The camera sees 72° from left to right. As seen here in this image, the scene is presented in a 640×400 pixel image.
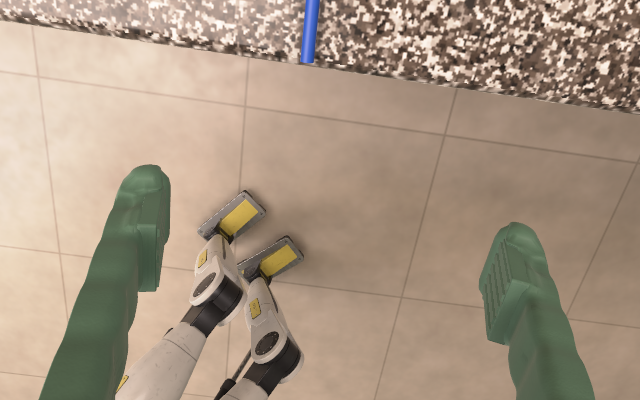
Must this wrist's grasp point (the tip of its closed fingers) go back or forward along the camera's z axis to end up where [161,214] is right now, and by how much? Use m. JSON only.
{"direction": "back", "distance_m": 0.033}

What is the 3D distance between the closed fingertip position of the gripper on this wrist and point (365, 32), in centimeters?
26.5

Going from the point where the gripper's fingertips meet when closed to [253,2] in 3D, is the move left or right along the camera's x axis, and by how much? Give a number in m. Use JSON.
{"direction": "left", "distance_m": 0.061}

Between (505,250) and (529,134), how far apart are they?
1306 millimetres

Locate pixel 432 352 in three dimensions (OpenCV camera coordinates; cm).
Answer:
(42.6, 57.7, 167.3)

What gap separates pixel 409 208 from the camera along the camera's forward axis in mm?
1426

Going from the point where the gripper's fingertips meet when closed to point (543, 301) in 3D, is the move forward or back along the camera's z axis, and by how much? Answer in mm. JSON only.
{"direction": "back", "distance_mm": 42}

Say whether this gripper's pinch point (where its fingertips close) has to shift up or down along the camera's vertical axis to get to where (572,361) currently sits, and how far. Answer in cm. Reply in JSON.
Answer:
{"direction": "down", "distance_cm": 2.8}

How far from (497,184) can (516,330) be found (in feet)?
4.42

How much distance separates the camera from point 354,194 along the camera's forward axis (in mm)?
1410

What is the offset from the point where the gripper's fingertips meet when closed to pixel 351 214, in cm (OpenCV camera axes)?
(9.8, 3.6, 126.3)

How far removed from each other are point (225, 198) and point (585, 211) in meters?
1.16

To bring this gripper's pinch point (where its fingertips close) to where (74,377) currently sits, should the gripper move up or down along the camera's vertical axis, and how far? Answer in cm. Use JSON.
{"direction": "down", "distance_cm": 2.2}

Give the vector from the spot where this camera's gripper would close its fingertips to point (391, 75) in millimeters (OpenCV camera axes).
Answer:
(61, -126, 230)

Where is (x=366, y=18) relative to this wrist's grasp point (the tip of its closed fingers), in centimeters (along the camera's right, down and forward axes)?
(3.6, -16.8, 20.6)

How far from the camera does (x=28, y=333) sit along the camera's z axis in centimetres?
167.4

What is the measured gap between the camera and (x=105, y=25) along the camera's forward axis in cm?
39.0

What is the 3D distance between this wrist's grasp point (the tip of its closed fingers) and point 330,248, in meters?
1.33

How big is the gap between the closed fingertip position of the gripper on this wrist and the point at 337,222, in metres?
1.28

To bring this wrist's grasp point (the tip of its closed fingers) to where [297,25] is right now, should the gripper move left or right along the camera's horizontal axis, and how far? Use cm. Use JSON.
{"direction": "left", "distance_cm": 2.4}
